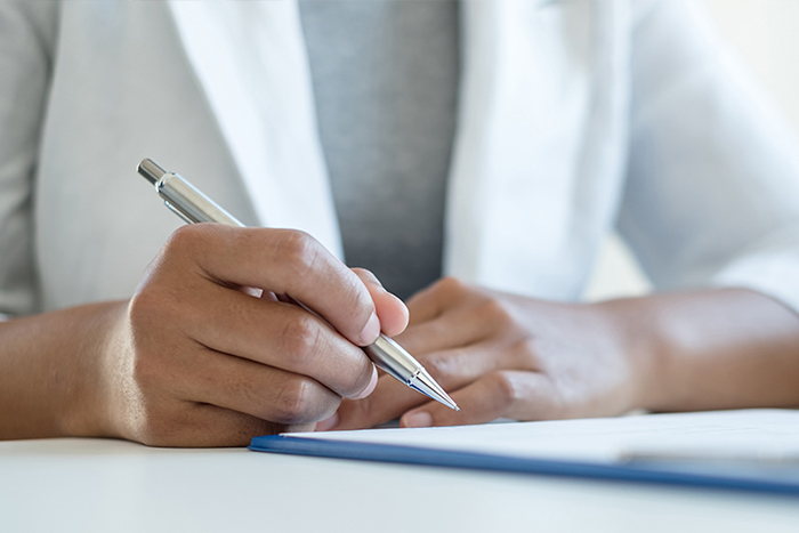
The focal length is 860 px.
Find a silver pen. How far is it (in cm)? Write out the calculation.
Position in the image: (216, 213)
Opposite edges: (140, 163), (458, 410)
Span in pixels = √((458 - 140)² + (410 - 163)²) = 403 px
Physical span ≈ 13.2 cm
Depth = focal length × physical span / span in pixels = 860 × 13.2 / 403 = 28.2 cm
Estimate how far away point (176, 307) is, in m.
0.26
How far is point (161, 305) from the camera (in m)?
0.27
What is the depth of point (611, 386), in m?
0.38
